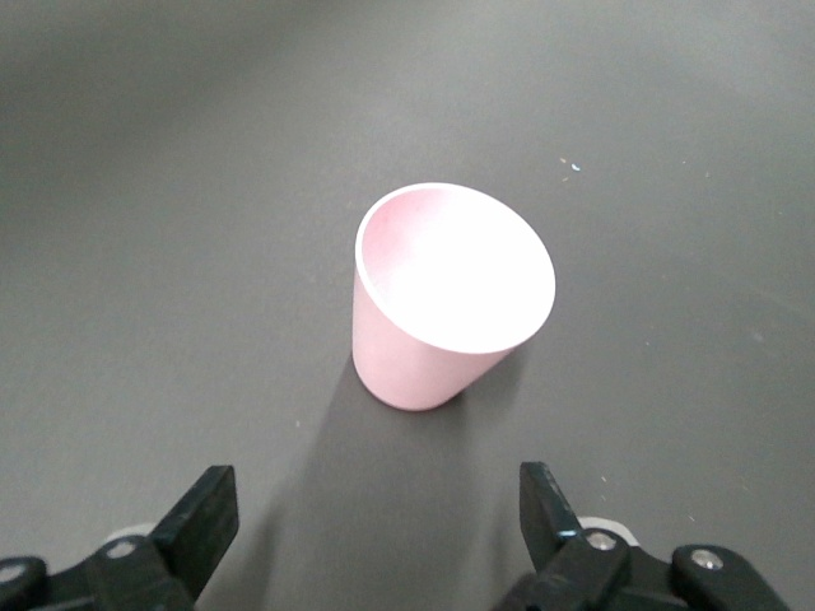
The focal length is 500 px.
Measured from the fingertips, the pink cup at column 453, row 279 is 4.2 inches away.
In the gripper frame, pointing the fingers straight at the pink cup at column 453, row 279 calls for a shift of 1.2 inches right and 2.8 inches up.
